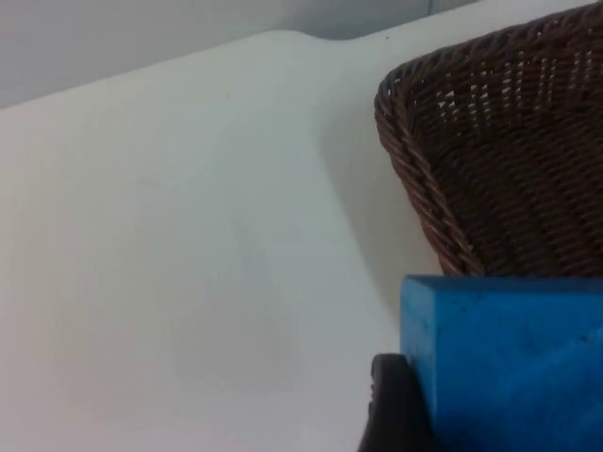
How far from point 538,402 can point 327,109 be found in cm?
33.0

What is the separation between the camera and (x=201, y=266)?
353mm

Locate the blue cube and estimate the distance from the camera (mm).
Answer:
(509, 363), 90 mm

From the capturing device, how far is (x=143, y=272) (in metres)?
0.352

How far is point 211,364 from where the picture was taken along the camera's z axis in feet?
1.083

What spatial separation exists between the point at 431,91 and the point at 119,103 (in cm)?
21.2

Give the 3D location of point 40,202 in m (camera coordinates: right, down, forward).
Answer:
(-0.168, -0.022, 0.371)

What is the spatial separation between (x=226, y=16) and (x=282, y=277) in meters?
0.187

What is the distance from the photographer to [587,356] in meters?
0.088

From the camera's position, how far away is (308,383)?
0.325 metres

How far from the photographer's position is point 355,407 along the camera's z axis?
320 millimetres

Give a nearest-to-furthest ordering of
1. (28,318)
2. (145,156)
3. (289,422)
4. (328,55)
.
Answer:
(289,422), (28,318), (145,156), (328,55)

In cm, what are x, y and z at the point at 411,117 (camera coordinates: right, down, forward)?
(5.9, -6.7, 32.4)

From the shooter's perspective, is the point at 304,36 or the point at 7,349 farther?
the point at 304,36

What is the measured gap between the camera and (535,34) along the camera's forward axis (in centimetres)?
33.2

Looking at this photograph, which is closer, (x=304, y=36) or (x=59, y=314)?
(x=59, y=314)

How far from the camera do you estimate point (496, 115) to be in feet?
1.192

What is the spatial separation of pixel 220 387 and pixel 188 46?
0.782 ft
